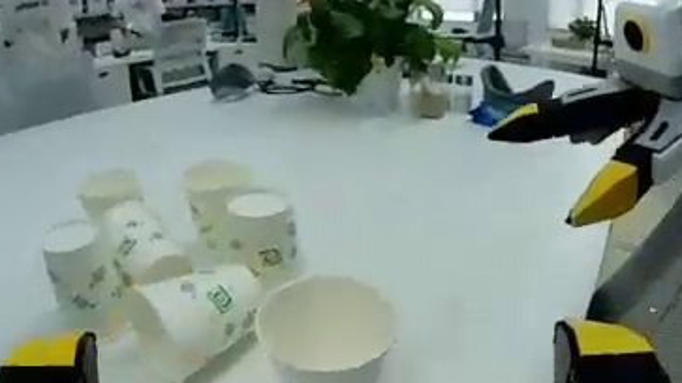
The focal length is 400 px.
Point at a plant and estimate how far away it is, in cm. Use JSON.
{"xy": [346, 34], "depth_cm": 78.4}
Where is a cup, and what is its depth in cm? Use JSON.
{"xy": [325, 327], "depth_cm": 20.6}
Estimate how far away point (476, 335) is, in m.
0.266
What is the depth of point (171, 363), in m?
0.216
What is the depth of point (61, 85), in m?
0.985
